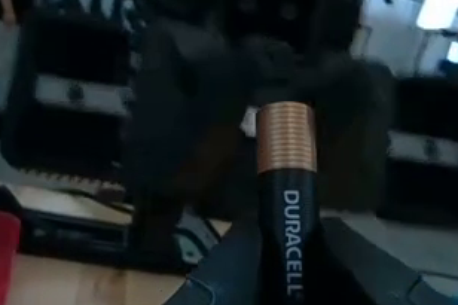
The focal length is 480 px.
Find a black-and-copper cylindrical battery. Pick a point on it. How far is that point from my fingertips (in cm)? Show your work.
Where the fingertips would meet: at (284, 239), depth ~ 10.9 cm
Black-and-copper cylindrical battery: at (287, 213), depth ~ 10.0 cm
Ahead = object depth - fingertip depth = 10.0 - 10.9 = -0.9 cm
Right of the fingertips ~ 0.0 cm
Down from the fingertips ~ -0.7 cm
Distance = sqrt(ahead**2 + right**2 + down**2) = sqrt((-0.9)**2 + 0.0**2 + (-0.7)**2) = 1.1 cm
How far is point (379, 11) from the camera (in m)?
4.943
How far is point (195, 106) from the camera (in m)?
0.153
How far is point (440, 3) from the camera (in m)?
4.809
